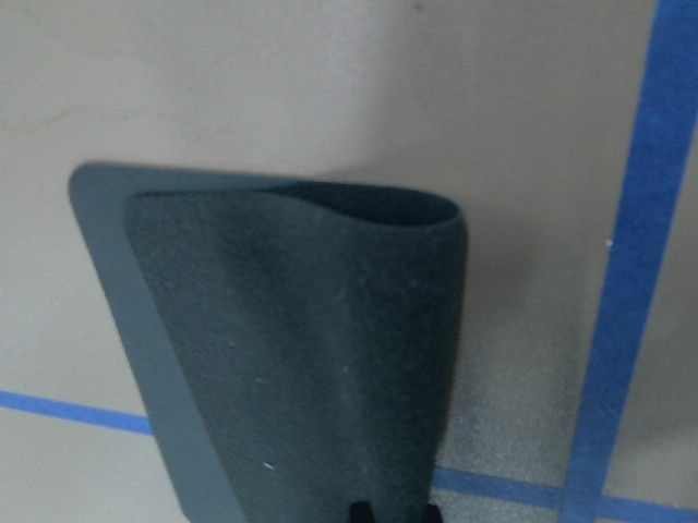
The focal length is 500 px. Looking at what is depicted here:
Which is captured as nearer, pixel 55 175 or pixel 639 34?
pixel 639 34

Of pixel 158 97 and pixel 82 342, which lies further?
pixel 82 342

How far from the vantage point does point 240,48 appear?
0.104m

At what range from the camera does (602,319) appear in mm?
113

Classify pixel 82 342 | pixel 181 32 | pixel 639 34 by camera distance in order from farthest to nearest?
pixel 82 342, pixel 181 32, pixel 639 34

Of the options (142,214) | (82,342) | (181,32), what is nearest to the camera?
(181,32)

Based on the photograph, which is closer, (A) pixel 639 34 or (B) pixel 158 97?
(A) pixel 639 34

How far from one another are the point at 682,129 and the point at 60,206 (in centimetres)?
15.1

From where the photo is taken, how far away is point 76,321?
0.167m

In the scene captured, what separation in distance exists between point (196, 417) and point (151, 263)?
0.060 meters

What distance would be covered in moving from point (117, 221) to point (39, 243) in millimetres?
33

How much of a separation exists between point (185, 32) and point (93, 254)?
7.5 centimetres

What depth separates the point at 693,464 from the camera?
0.416 feet

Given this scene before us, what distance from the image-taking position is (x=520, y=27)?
0.291 ft

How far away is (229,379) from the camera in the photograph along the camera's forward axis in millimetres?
148

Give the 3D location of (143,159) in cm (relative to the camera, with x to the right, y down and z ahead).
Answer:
(-5.1, -2.5, 12.5)

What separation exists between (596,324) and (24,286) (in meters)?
0.171

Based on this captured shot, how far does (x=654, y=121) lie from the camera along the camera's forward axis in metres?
0.090

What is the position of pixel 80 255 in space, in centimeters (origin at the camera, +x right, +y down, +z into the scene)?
(-8.0, -0.1, 15.0)

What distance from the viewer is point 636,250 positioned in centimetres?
10.3

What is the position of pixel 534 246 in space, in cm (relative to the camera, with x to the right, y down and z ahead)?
(4.0, -0.3, 10.9)

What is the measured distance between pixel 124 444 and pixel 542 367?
0.521 ft

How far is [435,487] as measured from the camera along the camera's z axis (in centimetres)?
15.7
